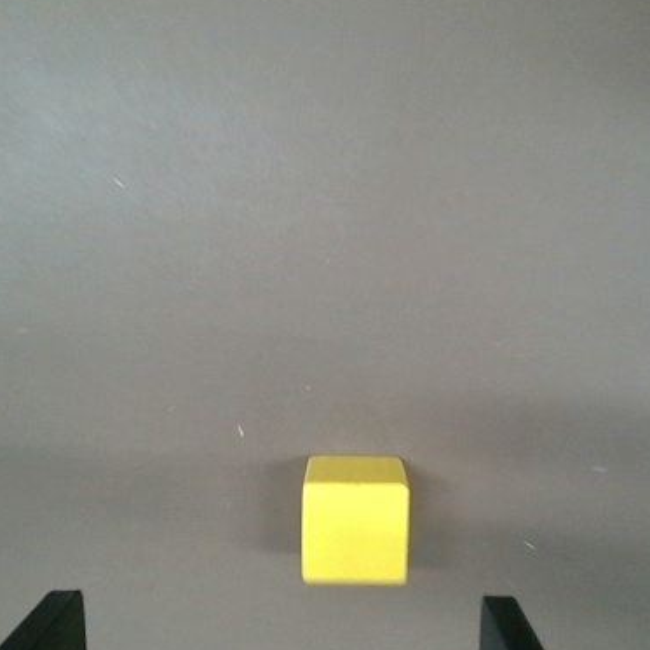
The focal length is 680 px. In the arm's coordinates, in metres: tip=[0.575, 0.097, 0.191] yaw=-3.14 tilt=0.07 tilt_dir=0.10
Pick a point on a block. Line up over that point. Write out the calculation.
Block: pixel (354, 495)
Spot straight below the gripper: (335, 435)
Error right in the image ≈ 0.011 m
Error up in the image ≈ -0.018 m
Image right, in the arm's axes = (cos(yaw), sin(yaw)) = (cos(-3.14), sin(-3.14)) = (-1.000, -0.002)
Image up, in the arm's axes = (-sin(yaw), cos(yaw)) = (0.002, -1.000)
Move = error right × image right + error up × image up = 0.011 × (-1.000, -0.002) + (-0.018) × (0.002, -1.000) = (-0.011, 0.018) m
Goal = tip + move = (0.575, 0.097) + (-0.011, 0.018) = (0.564, 0.115) m
Distance to move = √((-0.011)² + 0.018²) = 0.021 m
Lined up to begin with (within 0.02 m)? 0.021 ≥ 0.02, so no
